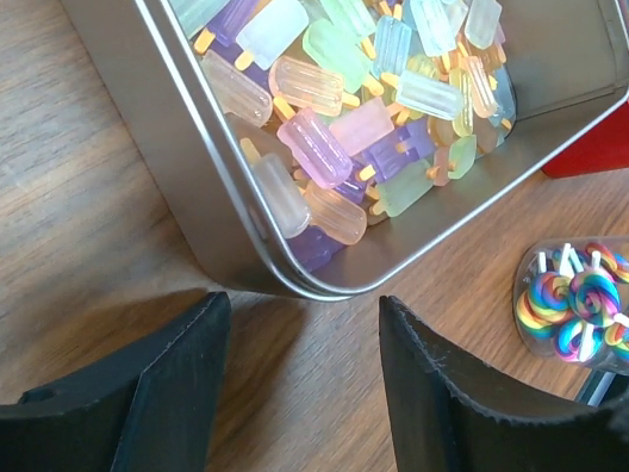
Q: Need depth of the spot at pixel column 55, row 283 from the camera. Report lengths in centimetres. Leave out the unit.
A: 13.0
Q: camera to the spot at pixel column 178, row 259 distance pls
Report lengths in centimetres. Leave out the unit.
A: 14.8
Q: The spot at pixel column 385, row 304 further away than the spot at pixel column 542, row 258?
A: no
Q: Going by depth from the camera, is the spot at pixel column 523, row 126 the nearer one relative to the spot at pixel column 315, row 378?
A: no
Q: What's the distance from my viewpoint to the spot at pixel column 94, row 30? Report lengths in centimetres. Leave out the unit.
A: 12.2
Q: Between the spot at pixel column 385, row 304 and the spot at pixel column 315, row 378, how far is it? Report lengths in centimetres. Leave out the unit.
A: 5.1
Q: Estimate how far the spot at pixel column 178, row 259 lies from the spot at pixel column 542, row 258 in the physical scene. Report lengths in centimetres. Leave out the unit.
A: 17.6
